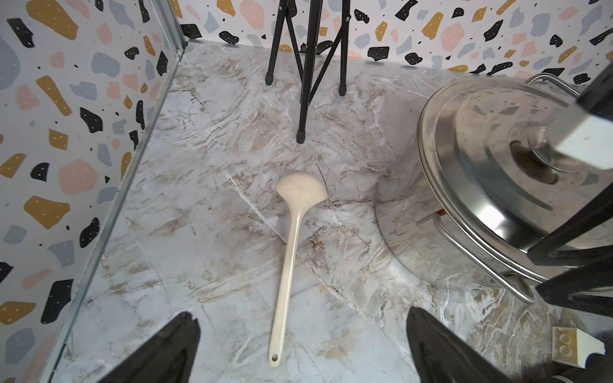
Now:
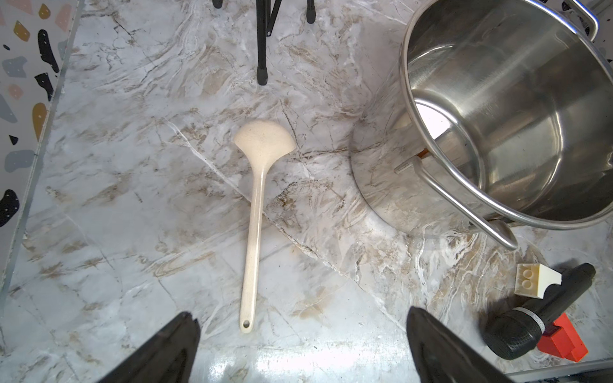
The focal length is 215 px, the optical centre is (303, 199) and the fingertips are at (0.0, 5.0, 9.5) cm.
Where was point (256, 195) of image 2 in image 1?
[291, 236]
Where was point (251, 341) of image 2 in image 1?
[278, 376]
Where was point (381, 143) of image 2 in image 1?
[404, 196]
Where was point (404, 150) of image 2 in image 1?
[426, 204]
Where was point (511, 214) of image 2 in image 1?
[526, 271]
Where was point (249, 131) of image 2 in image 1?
[290, 182]
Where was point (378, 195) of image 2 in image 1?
[401, 243]
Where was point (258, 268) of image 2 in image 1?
[288, 303]
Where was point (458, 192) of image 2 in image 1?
[475, 248]
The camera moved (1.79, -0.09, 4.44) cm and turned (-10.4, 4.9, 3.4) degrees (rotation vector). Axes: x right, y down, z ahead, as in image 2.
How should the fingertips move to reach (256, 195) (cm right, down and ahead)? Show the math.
In image 1: (291, 236)
Lens distortion: small
Without the rotation = (291, 236) rotated by (10.4, -4.9, -3.4) degrees = (274, 198)
Parallax in x = 274 - 256 = 18 px
Pixels from centre = 274 - 303 = -29 px
Depth = (focal length * move right - pixels from centre * move ahead) / parallax = (215 * 1.79 - (-29) * 4.44) / 18 = (384.85 - (-128.76)) / 18 = 513.61 / 18 = 28.5 cm
Right of the camera = (x - centre x) * depth / focal length = (256 - 303) * 28.5 / 215 = -6.2 cm
Down from the camera = (y - centre y) * depth / focal length = (195 - 199) * 28.5 / 215 = -0.5 cm
Offset = (right, down, depth) - fingertips = (-6.2, -0.5, 28.5) - (0.0, 5.0, 9.5) = (-6.2, -5.5, 19.0) cm
If I closed now, would that point be between the fingertips? no
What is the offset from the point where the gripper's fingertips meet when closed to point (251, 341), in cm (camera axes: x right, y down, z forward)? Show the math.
In image 1: (278, 376)
Lens distortion: small, but non-square pixels can throw off triangulation
Depth by eye ~ 27.3 cm
Right of the camera ~ -6.5 cm
Down from the camera ~ 16.9 cm
Offset = (right, down, depth) - fingertips = (-6.5, 16.9, 27.3) - (0.0, 5.0, 9.5) = (-6.5, 11.9, 17.8) cm
If I closed now, would that point be between the fingertips? no
